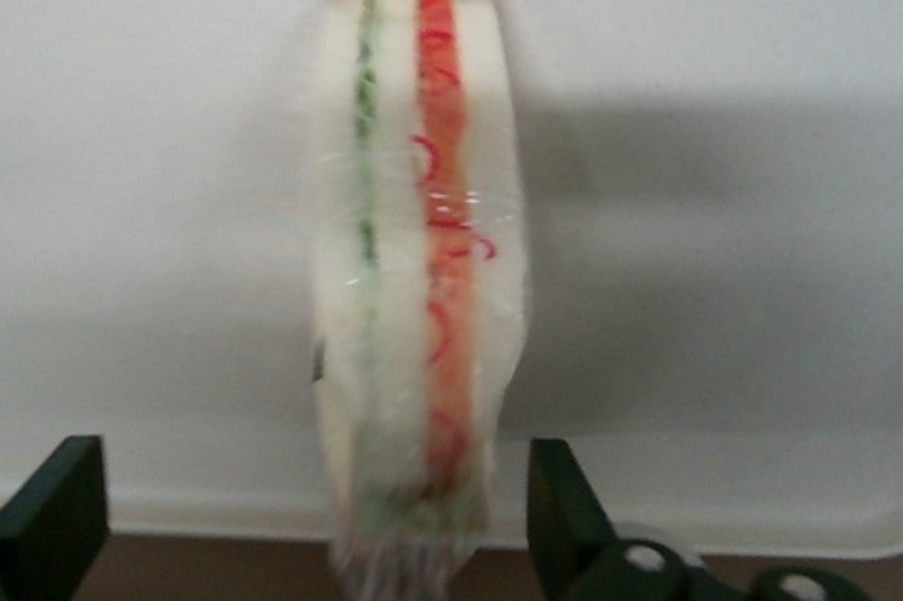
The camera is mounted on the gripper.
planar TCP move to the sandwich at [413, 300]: Right by 2.0 centimeters, up by 3.2 centimeters.
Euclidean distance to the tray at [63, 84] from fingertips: 14.6 centimeters.
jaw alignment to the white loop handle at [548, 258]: No white loop handle in this image.
